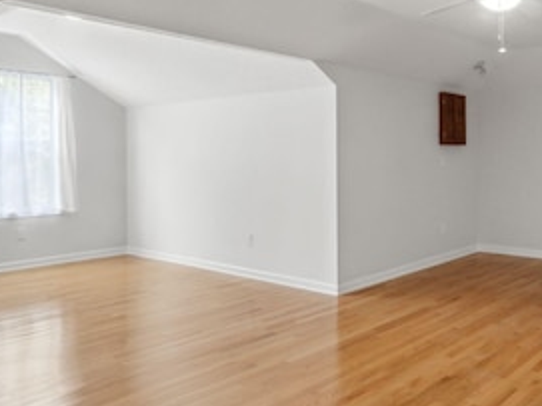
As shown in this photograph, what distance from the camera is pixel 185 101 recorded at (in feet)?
23.6

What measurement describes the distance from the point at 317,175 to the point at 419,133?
153 centimetres

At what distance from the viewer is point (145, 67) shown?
6558mm

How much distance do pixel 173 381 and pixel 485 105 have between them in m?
5.28

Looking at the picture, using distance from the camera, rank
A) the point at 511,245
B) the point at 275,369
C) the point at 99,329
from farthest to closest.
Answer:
1. the point at 511,245
2. the point at 99,329
3. the point at 275,369

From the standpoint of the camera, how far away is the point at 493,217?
697cm

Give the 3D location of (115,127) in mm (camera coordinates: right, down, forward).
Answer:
(-1986, -1059, 8120)

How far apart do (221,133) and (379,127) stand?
1.94m

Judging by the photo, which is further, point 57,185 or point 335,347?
point 57,185

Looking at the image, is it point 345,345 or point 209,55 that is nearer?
point 345,345

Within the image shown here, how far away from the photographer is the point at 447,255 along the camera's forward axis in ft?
21.9

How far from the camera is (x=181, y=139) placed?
7351 mm

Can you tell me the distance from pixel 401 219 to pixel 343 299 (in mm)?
1337

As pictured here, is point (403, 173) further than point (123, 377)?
Yes

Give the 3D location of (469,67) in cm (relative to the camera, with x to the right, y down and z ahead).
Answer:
(226, -156, 592)

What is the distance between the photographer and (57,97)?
757cm

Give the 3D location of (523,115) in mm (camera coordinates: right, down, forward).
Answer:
(3218, -1124, 6507)

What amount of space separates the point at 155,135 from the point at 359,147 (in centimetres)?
323

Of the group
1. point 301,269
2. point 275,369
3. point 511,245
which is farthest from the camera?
point 511,245

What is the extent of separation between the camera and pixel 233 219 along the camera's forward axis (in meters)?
6.62

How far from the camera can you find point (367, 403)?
3.01 m

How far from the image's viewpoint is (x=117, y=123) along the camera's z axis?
8.13 meters

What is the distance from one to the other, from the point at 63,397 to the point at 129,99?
4.94 m
